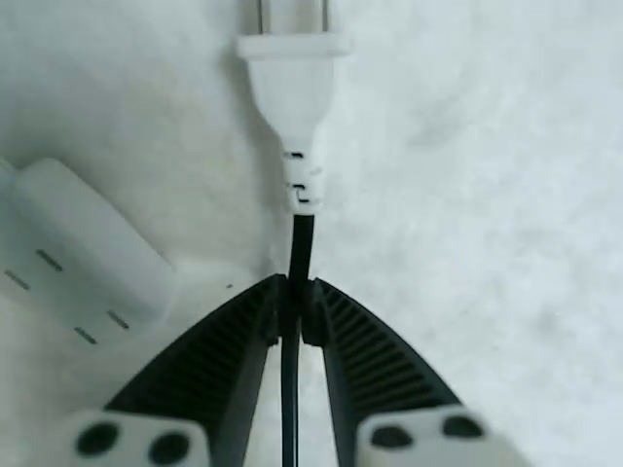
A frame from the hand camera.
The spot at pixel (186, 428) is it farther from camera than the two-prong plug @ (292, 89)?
no
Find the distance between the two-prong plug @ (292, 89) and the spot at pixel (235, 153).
28 millimetres
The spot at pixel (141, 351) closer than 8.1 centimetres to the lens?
no
